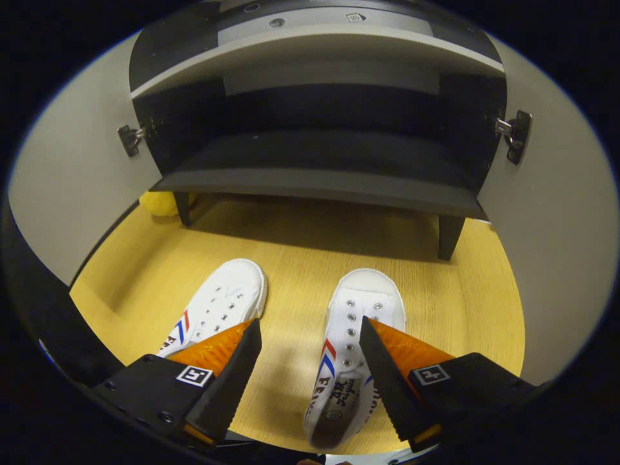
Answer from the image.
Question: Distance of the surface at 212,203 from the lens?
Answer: 389 millimeters

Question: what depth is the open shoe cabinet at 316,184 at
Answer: 196 millimeters

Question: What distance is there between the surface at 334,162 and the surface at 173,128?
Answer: 276 millimeters

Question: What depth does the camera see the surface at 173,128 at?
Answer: 244 millimeters

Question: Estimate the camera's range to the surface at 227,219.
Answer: 350 millimeters

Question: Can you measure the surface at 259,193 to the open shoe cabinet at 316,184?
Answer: 62 millimeters

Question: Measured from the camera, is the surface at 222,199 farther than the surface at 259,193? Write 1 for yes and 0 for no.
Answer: 1

